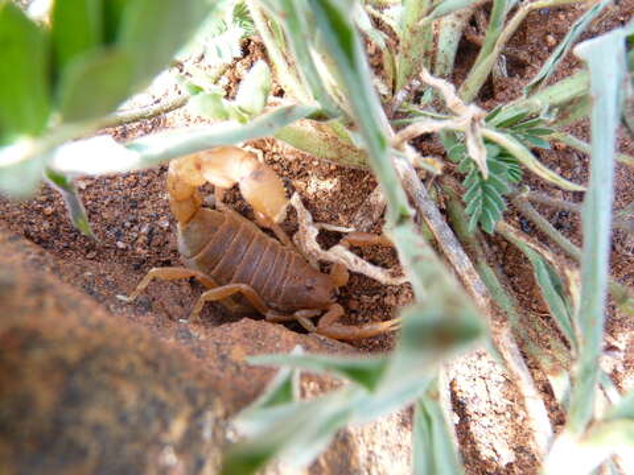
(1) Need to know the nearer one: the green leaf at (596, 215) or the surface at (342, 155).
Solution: The green leaf at (596, 215) is the nearer one.
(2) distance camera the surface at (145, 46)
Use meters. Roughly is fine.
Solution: Around 0.11 meters.
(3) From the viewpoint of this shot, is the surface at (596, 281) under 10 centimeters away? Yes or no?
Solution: no
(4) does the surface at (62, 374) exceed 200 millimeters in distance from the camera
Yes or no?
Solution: no
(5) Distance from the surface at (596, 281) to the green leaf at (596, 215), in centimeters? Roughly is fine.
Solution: Close to 1 centimeter.
